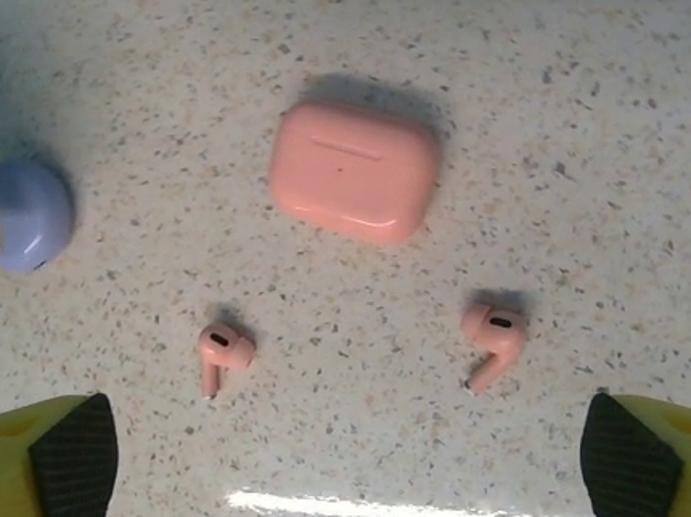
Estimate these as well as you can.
approach-axis distance from fingertips to the salmon-pink charging case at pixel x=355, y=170 (millimeters): 127
left/right shift for the salmon-pink charging case (millimeters): right by 4
